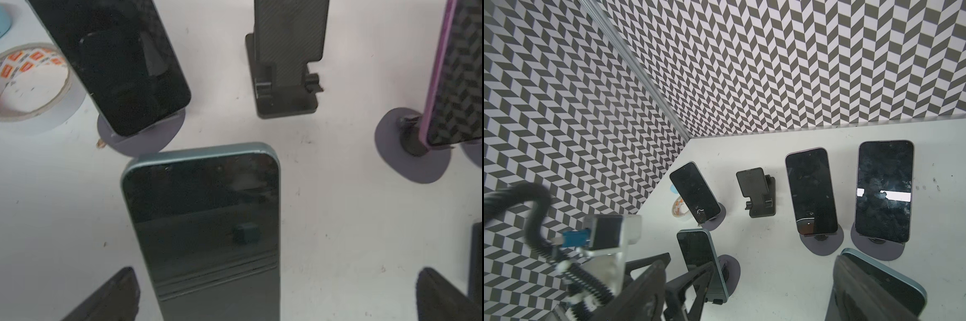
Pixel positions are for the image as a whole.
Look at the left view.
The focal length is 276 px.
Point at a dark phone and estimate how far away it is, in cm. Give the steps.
Location: (206, 240)
Edges: (141, 254), (280, 243)
Apparent size = √((280 − 141)² + (254 − 243)²) = 139 px
Real size ≈ 7.3 cm
Distance = focal length × real size ÷ apparent size = 276 × 7.3 ÷ 139 = 14.5 cm
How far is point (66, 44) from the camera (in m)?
0.192
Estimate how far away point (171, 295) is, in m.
0.162
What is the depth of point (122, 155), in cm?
28.1
